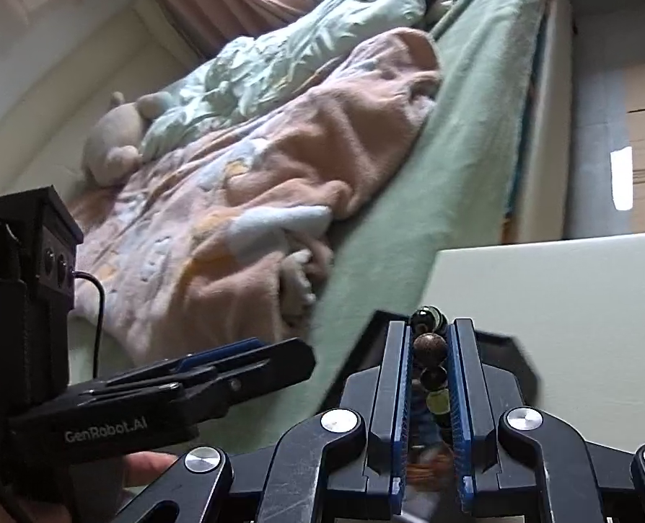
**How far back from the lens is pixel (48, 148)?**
Roughly 181 cm from the viewpoint.

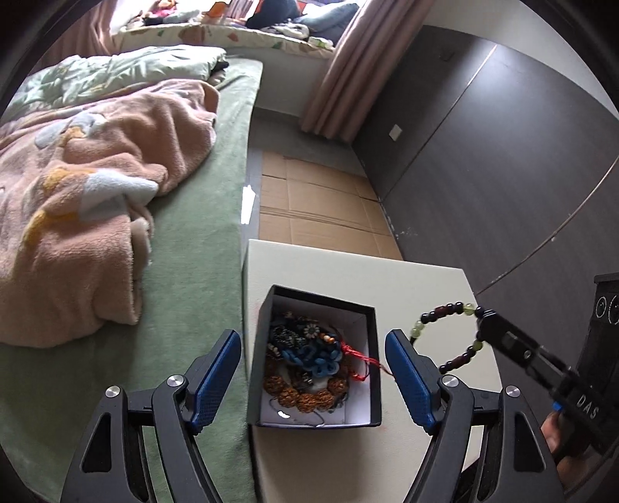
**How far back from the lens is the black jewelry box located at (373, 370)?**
Roughly 19 cm from the viewpoint.

